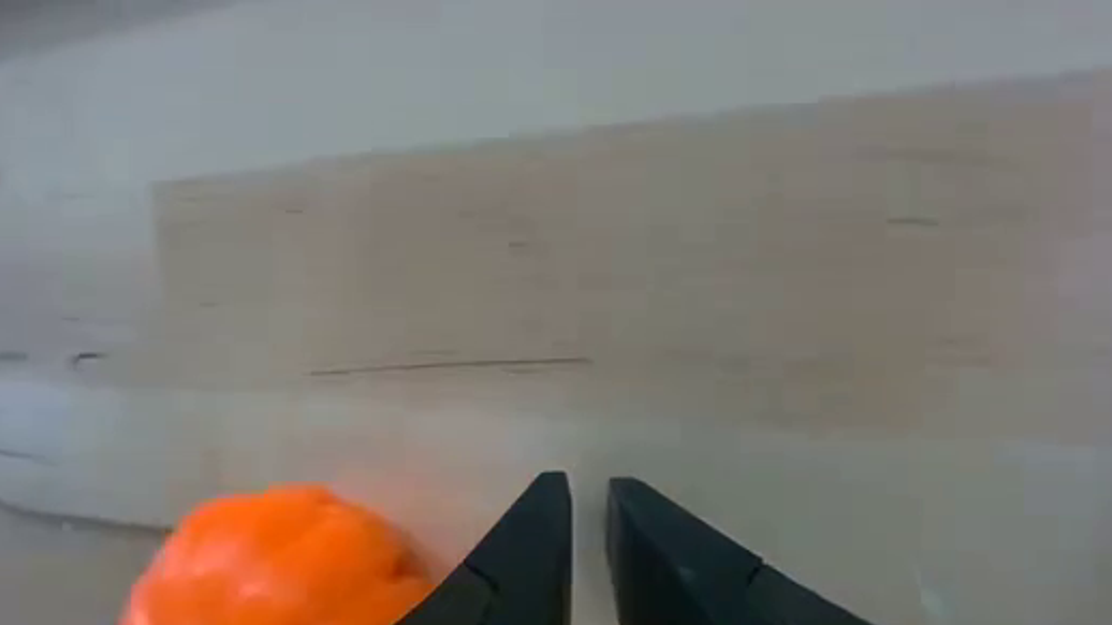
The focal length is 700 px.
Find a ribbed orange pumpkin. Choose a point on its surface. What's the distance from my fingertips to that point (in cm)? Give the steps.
Where the fingertips would meet: at (607, 504), depth ≈ 10.9 cm
Ribbed orange pumpkin: at (282, 572), depth ≈ 10.2 cm
Forward = object depth - fingertip depth = 10.2 - 10.9 = -0.7 cm
Right of the fingertips ≈ -4.8 cm
Down from the fingertips ≈ 0.9 cm
Straight-line distance = √(forward² + right² + down²) = √((-0.7)² + (-4.8)² + 0.9²) = 4.9 cm
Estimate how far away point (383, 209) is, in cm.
12.2
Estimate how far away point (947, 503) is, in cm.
9.2
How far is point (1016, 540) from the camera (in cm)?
8.9
